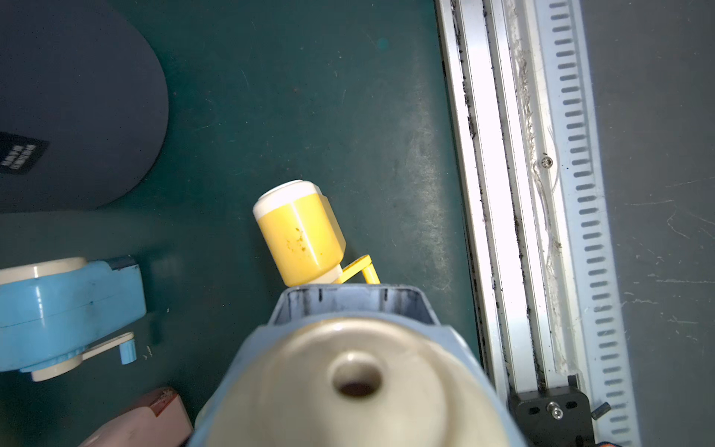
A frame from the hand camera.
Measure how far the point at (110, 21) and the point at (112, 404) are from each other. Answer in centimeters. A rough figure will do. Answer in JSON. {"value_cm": 33}
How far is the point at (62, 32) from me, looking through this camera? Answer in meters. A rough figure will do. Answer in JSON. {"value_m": 0.16}
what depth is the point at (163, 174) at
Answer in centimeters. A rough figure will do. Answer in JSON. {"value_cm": 25}
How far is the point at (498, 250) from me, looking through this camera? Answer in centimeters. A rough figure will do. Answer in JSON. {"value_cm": 24}
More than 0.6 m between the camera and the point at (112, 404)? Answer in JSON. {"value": false}
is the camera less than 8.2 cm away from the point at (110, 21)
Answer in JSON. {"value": false}
